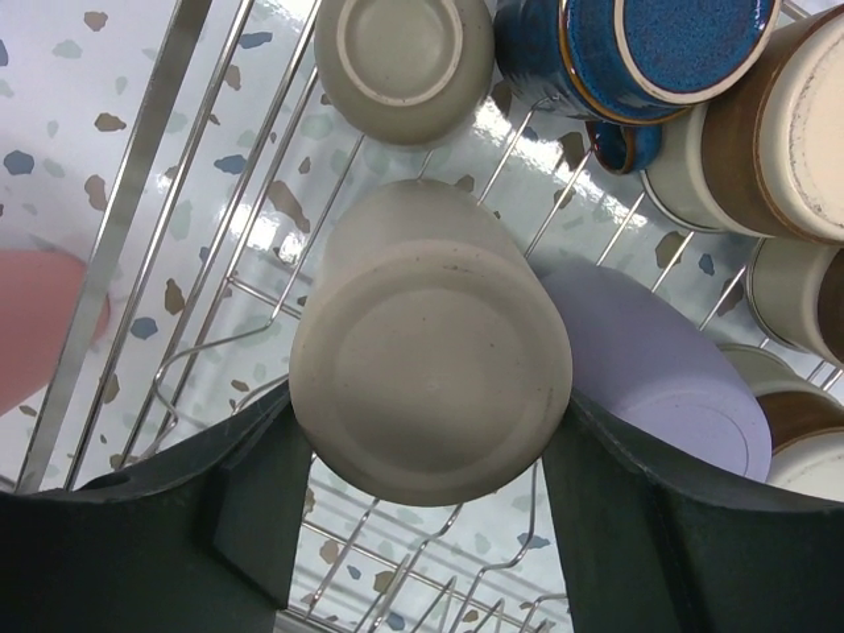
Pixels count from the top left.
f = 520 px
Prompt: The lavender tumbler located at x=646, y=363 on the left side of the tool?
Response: no

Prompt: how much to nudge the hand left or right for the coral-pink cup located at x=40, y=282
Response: It's 17.5cm to the left.

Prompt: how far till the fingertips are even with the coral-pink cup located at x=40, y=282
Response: Roughly 8.0cm.

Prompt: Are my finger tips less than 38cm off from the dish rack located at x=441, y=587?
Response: yes

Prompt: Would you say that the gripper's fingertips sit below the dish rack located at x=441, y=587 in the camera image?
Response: No.

